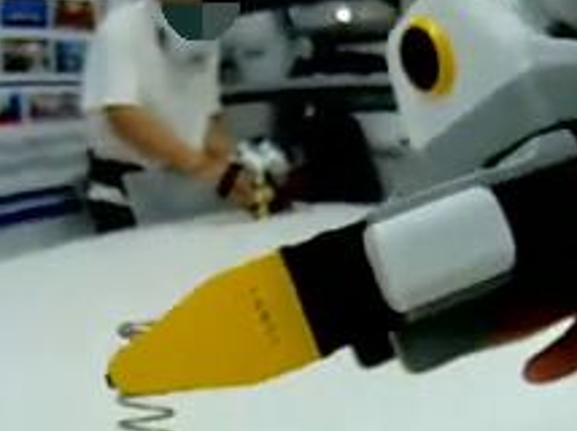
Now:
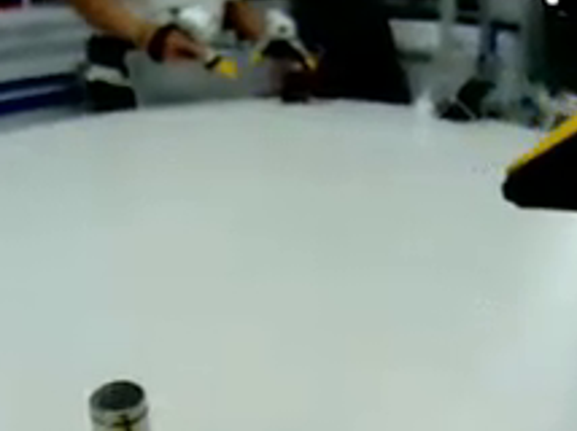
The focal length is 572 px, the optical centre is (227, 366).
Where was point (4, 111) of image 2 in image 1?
[8, 223]
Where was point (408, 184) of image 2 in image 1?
hidden
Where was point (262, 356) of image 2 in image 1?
out of view
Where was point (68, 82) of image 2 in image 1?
[65, 194]
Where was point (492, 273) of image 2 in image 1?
hidden
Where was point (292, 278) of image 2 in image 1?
[275, 385]
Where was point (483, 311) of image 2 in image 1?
[405, 396]
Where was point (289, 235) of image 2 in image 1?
hidden
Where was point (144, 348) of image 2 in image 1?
out of view
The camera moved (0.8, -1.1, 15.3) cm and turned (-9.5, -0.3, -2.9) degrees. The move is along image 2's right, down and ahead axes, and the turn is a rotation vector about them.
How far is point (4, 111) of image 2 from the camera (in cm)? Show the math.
Same point in image 1: (8, 223)
Lens distortion: too large to triangulate
Estimated depth ~ 207.0 cm
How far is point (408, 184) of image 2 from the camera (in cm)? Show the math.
Same point in image 1: hidden, so can't triangulate
Estimated depth ~ 53.7 cm
